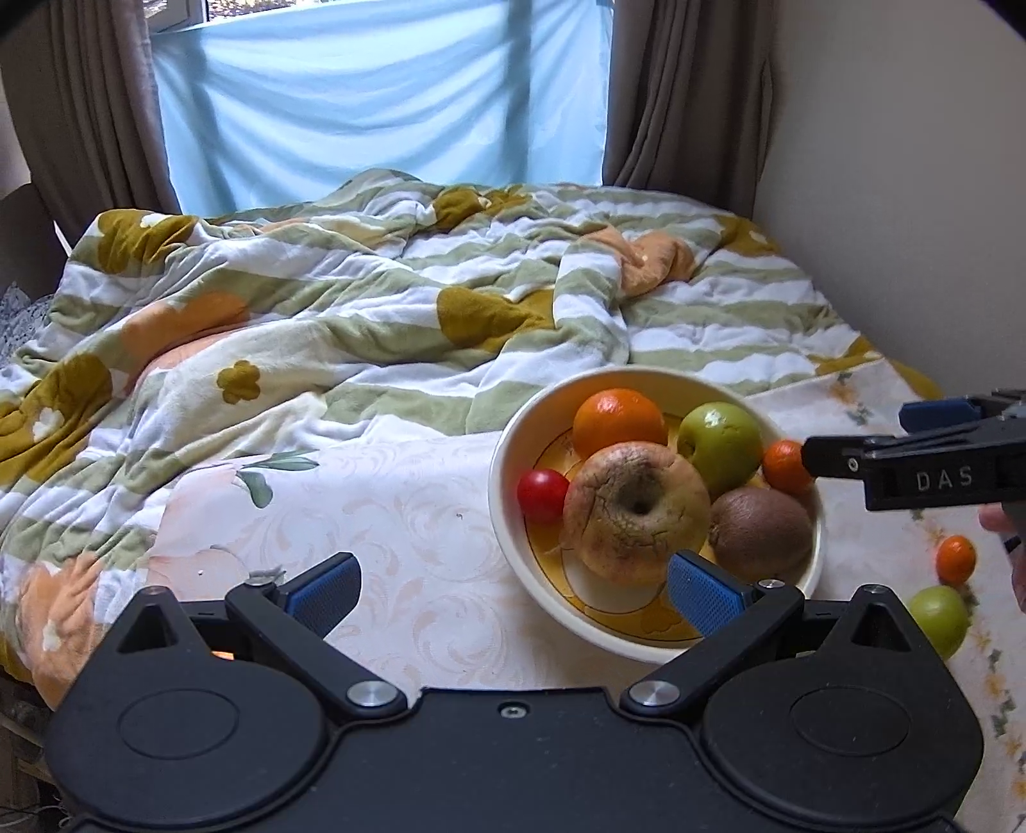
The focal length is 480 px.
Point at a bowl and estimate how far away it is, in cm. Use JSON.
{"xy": [642, 375], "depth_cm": 30.5}
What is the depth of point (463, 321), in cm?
63.0
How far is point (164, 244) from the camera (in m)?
0.645
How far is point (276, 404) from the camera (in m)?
0.574
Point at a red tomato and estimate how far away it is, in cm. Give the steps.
Pixel: (544, 495)
Edges: (534, 523), (547, 469)
Apparent span = sqrt((547 - 534)**2 + (523 - 469)**2) = 56 px
Actual span ~ 2.9 cm
Depth = focal length * actual span / apparent span = 480 * 2.9 / 56 = 24.9 cm
